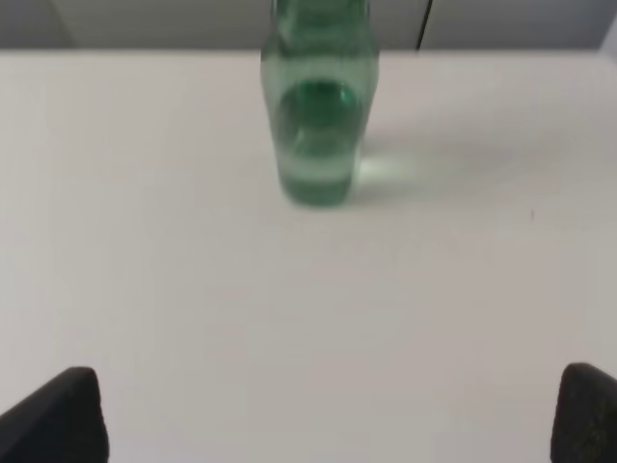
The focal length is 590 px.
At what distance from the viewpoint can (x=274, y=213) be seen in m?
0.471

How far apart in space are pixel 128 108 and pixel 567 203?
0.375 m

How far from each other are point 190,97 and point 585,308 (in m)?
0.363

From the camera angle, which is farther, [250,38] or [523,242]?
[250,38]

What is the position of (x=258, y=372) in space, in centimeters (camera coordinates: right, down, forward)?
(-3.7, 10.1, 42.5)

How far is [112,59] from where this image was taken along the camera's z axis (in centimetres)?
52.6

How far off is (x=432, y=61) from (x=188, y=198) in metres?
0.255

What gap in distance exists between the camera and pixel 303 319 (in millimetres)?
440

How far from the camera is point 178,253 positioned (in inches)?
17.97

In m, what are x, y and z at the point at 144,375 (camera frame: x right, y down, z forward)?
(-0.119, 0.102, 0.423)

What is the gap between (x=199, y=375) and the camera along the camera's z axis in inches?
16.66

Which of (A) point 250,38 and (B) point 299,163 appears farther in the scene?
(A) point 250,38

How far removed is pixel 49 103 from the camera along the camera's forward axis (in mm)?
505

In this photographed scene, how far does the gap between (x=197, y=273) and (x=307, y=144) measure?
139mm

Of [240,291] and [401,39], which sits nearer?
[240,291]

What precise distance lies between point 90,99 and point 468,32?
0.390 m

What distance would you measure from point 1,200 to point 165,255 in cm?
13.8

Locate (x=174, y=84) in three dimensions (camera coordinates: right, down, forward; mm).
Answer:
(-120, -130, 518)

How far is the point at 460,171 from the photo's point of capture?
1.614ft

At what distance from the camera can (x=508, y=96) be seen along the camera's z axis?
523 mm

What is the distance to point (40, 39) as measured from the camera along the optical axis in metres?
0.658
